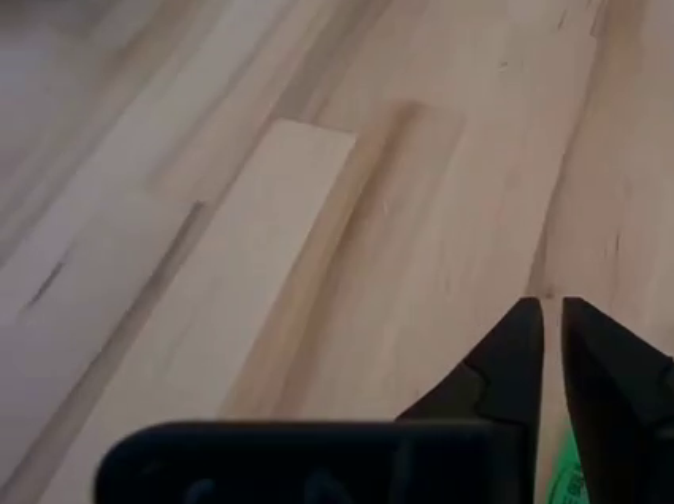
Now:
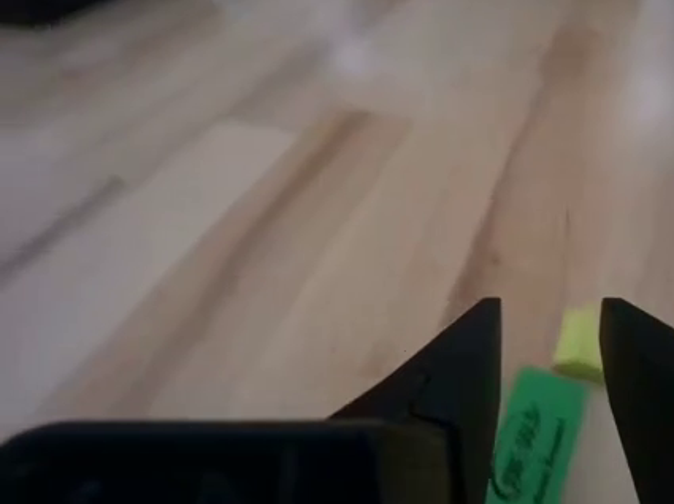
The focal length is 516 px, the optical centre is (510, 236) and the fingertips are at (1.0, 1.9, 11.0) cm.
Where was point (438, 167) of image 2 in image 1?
[495, 178]
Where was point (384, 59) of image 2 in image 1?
[429, 27]
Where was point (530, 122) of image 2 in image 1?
[585, 111]
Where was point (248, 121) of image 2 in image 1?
[304, 119]
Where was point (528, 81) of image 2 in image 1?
[583, 47]
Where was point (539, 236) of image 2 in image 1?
[591, 261]
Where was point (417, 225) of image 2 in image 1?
[480, 253]
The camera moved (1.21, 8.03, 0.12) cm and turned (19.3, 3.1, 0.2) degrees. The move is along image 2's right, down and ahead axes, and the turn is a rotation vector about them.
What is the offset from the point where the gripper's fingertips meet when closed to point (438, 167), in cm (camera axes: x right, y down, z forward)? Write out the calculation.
Same point in image 1: (495, 178)
Lens distortion: small
Without the rotation = (495, 178) rotated by (-19.3, -3.1, -0.2) degrees = (466, 354)
Shift in y = 354 − 167 = 187 px
Pixels from centre = 354 − 236 = 118 px
Depth = (focal length × move down − pixels from centre × move ahead) ÷ shift = (516 × 8.03 − 118 × 0.12) ÷ 187 = (4143.48 − 14.16) ÷ 187 = 4129.32 ÷ 187 = 22.1 cm
Right of the camera = (x − centre x) × depth ÷ focal length = (438 − 510) × 22.1 ÷ 516 = -3.1 cm
Down from the camera = (y − centre y) × depth ÷ focal length = (167 − 236) × 22.1 ÷ 516 = -3.0 cm
Offset = (right, down, depth) − fingertips = (-3.1, -3.0, 22.1) − (1.0, 1.9, 11.0) = (-4.1, -4.9, 11.1) cm
Between the fingers? no
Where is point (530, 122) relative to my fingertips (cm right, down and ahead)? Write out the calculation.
Same point in image 1: (585, 111)
Lens distortion: small
Without the rotation = (585, 111) rotated by (-19.3, -3.1, -0.2) degrees = (555, 287)
Shift in y = 287 − 122 = 165 px
Pixels from centre = 287 − 236 = 51 px
Depth = (focal length × move down − pixels from centre × move ahead) ÷ shift = (516 × 8.03 − 51 × 0.12) ÷ 165 = (4143.48 − 6.12) ÷ 165 = 4137.36 ÷ 165 = 25.1 cm
Right of the camera = (x − centre x) × depth ÷ focal length = (530 − 510) × 25.1 ÷ 516 = 1.0 cm
Down from the camera = (y − centre y) × depth ÷ focal length = (122 − 236) × 25.1 ÷ 516 = -5.5 cm
Offset = (right, down, depth) − fingertips = (1.0, -5.5, 25.1) − (1.0, 1.9, 11.0) = (0.0, -7.4, 14.1) cm
Between the fingers? no
